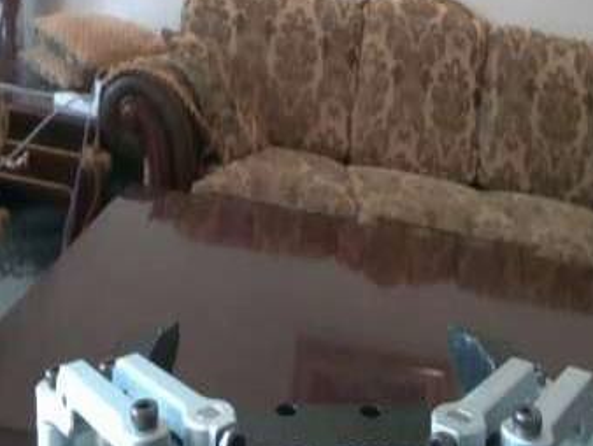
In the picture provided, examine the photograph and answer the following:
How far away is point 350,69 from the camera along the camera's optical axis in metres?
2.39

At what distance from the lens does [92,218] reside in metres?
2.00

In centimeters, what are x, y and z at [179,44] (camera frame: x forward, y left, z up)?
(196.5, 41.1, 47.2)

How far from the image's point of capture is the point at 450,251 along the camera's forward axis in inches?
55.20

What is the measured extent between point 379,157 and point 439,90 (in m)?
0.33

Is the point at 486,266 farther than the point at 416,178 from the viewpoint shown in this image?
No

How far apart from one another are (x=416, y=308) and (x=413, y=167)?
1.34 meters

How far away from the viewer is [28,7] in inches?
104.02

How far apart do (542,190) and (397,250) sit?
1301 mm

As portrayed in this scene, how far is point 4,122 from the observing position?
1.52 meters

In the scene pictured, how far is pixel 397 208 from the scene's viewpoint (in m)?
1.88

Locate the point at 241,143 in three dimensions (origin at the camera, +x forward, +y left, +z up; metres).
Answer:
(2.036, 0.200, 0.219)

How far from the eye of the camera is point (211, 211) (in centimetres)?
139.0

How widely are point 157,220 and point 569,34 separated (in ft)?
7.25

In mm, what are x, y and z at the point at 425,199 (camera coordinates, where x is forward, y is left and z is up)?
(1955, -437, 65)

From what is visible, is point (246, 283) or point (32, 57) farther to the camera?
point (32, 57)

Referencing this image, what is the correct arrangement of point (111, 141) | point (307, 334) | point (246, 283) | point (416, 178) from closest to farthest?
point (307, 334) → point (246, 283) → point (111, 141) → point (416, 178)

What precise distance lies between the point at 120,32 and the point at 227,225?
1.27 m

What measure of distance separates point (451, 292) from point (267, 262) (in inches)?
14.92

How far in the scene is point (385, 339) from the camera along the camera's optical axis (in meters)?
0.96

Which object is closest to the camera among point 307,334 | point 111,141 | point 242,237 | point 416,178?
point 307,334

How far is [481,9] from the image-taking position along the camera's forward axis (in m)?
2.63

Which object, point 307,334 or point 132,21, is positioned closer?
point 307,334
